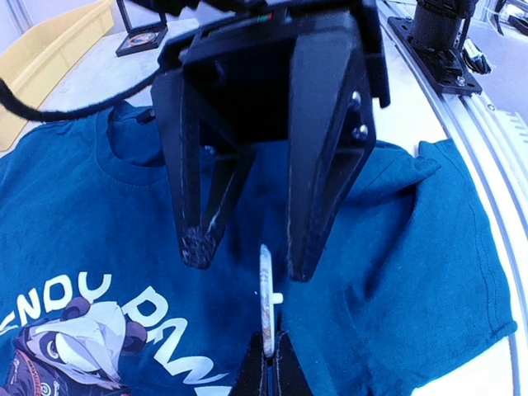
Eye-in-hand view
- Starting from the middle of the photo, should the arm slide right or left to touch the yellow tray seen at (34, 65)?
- Left.
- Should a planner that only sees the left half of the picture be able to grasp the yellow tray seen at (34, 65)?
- Yes.
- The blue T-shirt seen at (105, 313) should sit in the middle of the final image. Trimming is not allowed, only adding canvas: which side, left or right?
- Left.
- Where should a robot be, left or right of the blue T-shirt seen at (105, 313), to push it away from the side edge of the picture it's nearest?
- Left.
